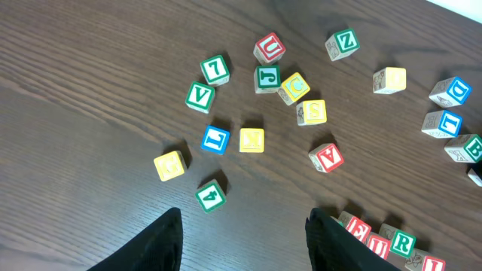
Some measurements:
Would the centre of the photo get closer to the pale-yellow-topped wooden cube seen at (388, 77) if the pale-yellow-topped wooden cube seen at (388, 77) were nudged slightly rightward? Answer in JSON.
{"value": "no"}
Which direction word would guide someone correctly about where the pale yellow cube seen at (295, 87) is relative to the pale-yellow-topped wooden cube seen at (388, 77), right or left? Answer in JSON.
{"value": "left"}
